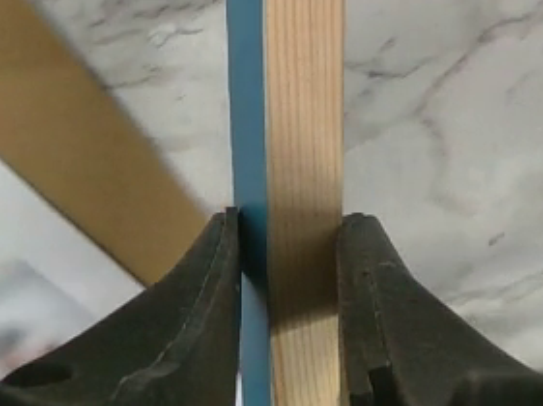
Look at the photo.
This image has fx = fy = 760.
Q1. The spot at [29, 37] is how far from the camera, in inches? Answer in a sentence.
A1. Relative to the camera, the spot at [29, 37] sits at a depth of 7.0 in.

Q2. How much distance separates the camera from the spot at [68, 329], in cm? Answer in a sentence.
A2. Relative to the camera, the spot at [68, 329] sits at a depth of 23.3 cm.

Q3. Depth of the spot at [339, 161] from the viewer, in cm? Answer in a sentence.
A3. The estimated depth of the spot at [339, 161] from the camera is 12.8 cm.

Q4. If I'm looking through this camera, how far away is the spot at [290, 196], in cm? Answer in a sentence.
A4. The spot at [290, 196] appears at a camera distance of 12.8 cm.

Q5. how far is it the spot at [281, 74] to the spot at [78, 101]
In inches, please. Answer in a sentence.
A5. Measured point to point, the spot at [281, 74] and the spot at [78, 101] are 3.5 in apart.

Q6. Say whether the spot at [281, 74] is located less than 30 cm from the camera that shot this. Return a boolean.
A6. true

